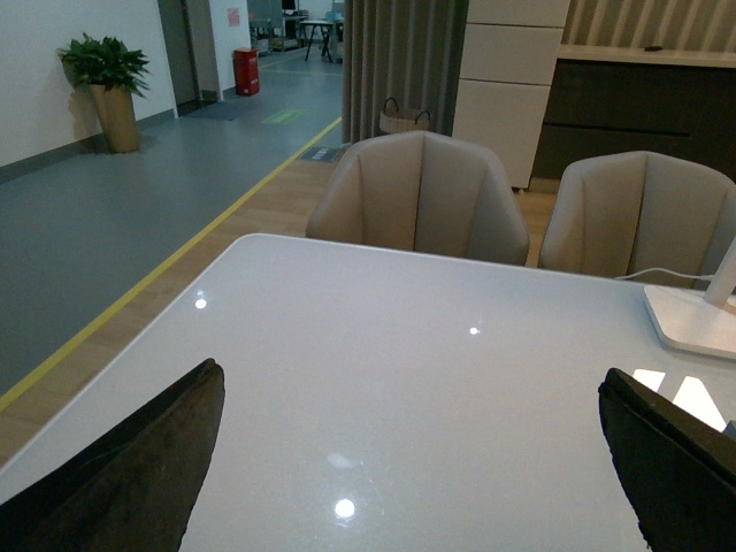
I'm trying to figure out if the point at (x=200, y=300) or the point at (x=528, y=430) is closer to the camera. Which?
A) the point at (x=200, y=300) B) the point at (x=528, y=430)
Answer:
B
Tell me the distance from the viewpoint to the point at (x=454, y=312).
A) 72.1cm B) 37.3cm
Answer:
A
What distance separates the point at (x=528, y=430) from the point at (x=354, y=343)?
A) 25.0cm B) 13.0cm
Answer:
A
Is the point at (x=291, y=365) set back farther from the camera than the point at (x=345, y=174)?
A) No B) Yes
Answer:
A
